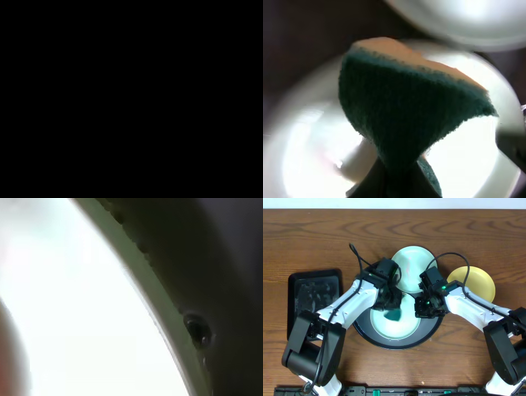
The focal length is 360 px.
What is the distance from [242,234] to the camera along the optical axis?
0.255 feet

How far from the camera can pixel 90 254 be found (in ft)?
0.322

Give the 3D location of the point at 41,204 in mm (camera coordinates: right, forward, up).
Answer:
(-22, 100, 23)

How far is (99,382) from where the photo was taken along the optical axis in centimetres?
11.4

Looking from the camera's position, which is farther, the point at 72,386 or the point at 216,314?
the point at 72,386

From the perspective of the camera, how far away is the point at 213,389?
93 mm

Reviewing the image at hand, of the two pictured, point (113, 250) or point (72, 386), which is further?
point (72, 386)

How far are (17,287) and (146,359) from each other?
1.81 inches

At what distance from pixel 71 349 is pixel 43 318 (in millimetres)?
13

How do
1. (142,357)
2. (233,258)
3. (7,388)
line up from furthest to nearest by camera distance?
(7,388)
(142,357)
(233,258)

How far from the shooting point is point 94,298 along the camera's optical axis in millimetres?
103

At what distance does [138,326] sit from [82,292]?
18mm

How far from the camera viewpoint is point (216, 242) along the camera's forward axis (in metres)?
0.081

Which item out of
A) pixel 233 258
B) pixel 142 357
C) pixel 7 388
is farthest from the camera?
pixel 7 388

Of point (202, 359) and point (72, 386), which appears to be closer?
point (202, 359)

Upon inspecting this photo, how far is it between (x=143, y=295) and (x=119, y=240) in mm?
15

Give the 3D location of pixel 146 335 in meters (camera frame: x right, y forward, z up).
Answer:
(0.004, 0.098, -0.010)

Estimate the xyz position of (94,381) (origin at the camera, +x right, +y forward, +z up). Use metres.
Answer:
(-0.011, 0.115, -0.026)

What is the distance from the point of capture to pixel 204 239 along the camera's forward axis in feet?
0.271

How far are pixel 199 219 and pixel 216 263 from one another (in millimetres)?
11

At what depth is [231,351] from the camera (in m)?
0.087

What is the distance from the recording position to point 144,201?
87 millimetres
